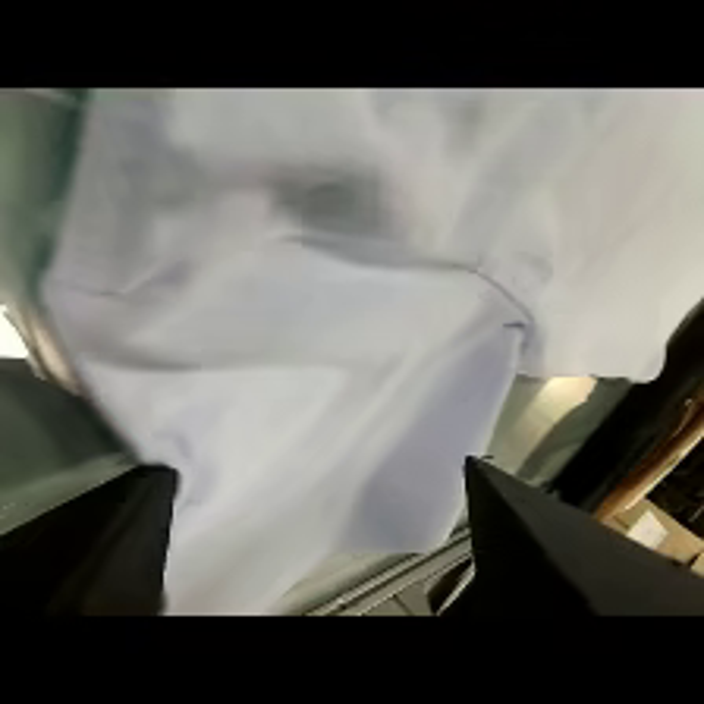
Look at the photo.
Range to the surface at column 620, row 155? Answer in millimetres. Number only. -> 255
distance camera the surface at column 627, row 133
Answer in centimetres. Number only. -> 24.8
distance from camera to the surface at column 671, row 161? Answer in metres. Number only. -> 0.292
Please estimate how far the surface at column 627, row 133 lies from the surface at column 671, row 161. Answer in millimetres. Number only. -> 57
